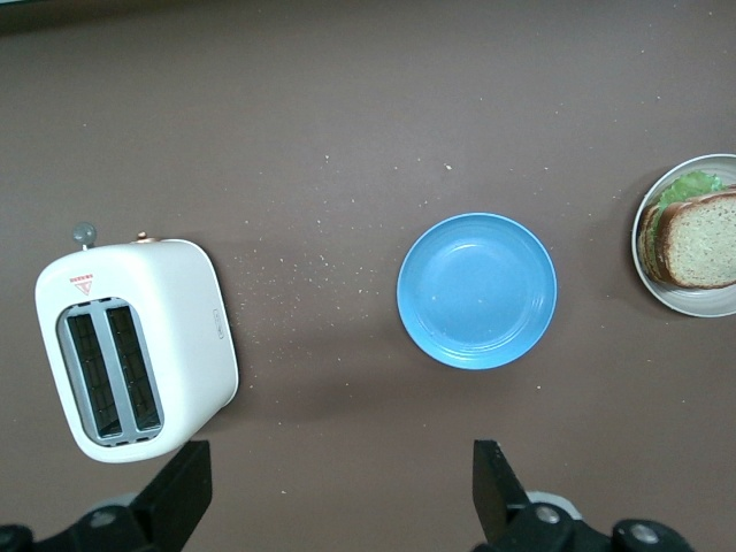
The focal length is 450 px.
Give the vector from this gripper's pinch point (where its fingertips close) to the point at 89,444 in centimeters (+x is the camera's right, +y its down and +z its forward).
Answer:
(-27.6, 10.4, 28.3)

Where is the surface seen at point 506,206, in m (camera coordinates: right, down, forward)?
(0.172, -0.095, 0.567)

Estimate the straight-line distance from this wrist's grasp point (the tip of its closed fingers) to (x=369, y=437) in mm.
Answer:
469

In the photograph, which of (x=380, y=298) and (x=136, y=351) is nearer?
(x=136, y=351)

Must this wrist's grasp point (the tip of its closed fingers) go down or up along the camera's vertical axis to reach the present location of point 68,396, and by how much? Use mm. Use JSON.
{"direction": "down", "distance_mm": 53}

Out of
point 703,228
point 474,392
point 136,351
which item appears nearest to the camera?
point 136,351

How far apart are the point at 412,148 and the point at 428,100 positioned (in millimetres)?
62

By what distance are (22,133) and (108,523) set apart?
0.669 m

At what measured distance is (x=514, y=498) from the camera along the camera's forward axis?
11.3 cm

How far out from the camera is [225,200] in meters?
0.578

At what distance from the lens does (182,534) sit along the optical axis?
0.422ft

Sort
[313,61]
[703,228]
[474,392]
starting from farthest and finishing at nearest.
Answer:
[474,392], [313,61], [703,228]

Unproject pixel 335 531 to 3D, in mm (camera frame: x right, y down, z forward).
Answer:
(-52, 355, 625)

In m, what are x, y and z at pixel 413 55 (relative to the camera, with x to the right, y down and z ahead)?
(0.052, -0.280, 0.551)

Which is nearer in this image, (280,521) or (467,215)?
(467,215)

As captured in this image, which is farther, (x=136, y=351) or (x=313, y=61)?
(x=313, y=61)

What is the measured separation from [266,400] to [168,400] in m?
0.184

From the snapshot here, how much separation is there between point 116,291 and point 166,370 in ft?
0.297

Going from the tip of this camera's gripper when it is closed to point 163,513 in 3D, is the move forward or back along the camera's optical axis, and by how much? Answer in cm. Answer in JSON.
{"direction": "back", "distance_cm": 4.8}

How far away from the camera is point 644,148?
553mm

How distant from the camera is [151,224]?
585mm

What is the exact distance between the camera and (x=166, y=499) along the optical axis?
0.385 feet

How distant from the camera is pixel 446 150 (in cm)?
56.2

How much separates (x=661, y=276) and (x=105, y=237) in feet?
2.332

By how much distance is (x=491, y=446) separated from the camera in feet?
0.461

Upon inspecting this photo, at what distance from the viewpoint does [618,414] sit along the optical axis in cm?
59.1

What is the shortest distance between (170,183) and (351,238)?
24.7 cm
